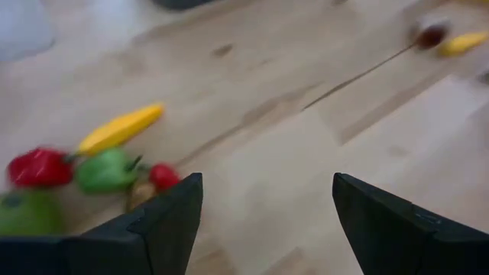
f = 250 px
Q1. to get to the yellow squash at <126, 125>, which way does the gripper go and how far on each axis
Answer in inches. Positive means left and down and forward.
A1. (3.8, -0.2, 2.9)

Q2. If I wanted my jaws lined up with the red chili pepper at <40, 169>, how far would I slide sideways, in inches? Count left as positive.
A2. 5.5

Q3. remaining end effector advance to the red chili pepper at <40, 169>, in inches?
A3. 1.6

